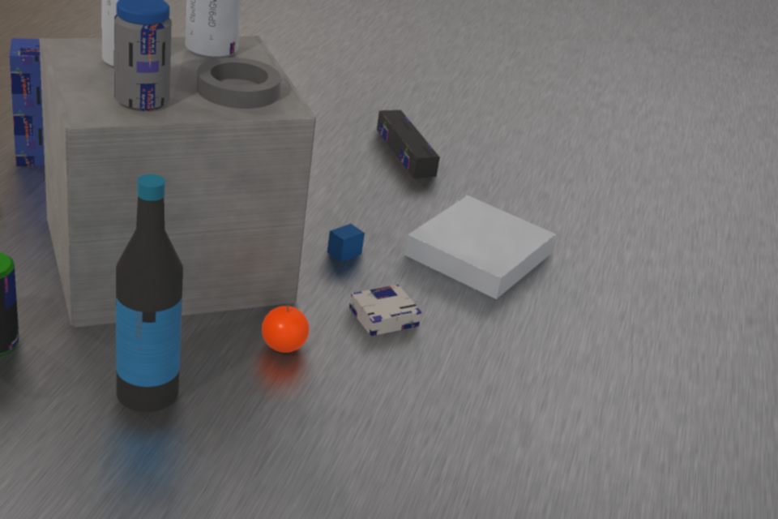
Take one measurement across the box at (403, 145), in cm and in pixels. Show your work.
Actual span ≈ 6.0 cm
Edge pixels: (394, 153), (420, 133)
Span in the image = √((420 - 394)² + (153 - 133)²) = 33 px
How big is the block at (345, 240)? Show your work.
Actual span ≈ 5.6 cm
Edge pixels: (343, 260), (347, 224)
Span in the image = √((347 - 343)² + (260 - 224)²) = 36 px
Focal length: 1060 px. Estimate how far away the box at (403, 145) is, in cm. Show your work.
Distance from the camera = focal length × actual span / span in the image = 1060 × 6.0 / 33 = 192.7 cm
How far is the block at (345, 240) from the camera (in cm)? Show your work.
Distance from the camera = focal length × actual span / span in the image = 1060 × 5.6 / 36 = 164.9 cm
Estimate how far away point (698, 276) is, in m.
1.745
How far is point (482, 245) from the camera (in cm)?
166.0
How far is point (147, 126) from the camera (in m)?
1.294
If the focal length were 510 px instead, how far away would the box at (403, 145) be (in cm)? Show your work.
Distance from the camera = focal length × actual span / span in the image = 510 × 6.0 / 33 = 92.7 cm
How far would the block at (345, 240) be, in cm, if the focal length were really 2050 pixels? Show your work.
Distance from the camera = focal length × actual span / span in the image = 2050 × 5.6 / 36 = 318.9 cm
